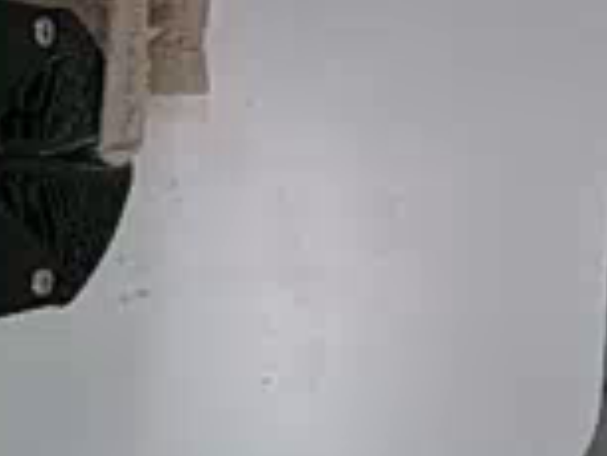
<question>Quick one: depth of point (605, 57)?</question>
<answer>Around 17 inches.</answer>
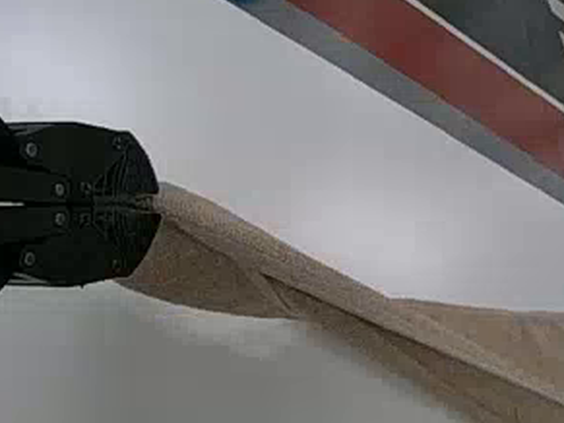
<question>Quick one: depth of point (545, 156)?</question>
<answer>Around 106 inches.</answer>
